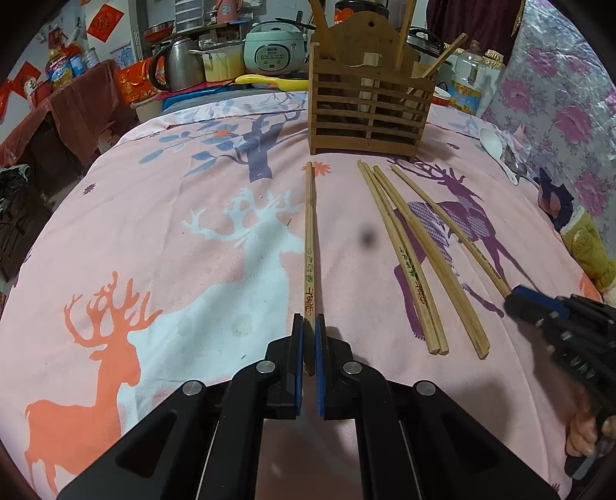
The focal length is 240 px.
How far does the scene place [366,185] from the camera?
0.731 ft

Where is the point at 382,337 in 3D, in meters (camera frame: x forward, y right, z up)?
(0.130, 0.044, -0.045)

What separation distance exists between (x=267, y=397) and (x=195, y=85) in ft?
3.191

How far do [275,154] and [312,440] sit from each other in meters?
0.267

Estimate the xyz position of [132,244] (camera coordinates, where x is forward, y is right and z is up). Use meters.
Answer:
(0.161, -0.151, 0.015)

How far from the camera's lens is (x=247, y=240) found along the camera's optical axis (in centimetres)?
16.8

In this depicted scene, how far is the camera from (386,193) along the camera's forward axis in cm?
21.7

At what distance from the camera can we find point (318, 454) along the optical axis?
8.9 cm

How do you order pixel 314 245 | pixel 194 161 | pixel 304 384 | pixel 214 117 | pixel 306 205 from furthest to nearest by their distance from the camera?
pixel 214 117 > pixel 194 161 > pixel 306 205 > pixel 314 245 > pixel 304 384

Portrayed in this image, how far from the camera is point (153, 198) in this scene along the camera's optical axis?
198 mm

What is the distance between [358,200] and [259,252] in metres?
0.103

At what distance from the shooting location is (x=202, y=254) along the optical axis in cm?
15.8

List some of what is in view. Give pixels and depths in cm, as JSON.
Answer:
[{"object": "pink deer-print tabletop cloth", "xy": [161, 239], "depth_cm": 16.6}, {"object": "printed bamboo chopstick", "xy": [308, 246], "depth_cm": 16.6}, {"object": "slatted wooden utensil holder", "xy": [367, 103], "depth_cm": 21.6}]

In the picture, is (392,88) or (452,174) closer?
(392,88)

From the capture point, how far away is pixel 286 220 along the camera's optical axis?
18.3 cm

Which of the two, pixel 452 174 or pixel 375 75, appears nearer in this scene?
pixel 375 75

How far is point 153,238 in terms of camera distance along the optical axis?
16.6cm

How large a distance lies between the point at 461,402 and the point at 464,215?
184 millimetres
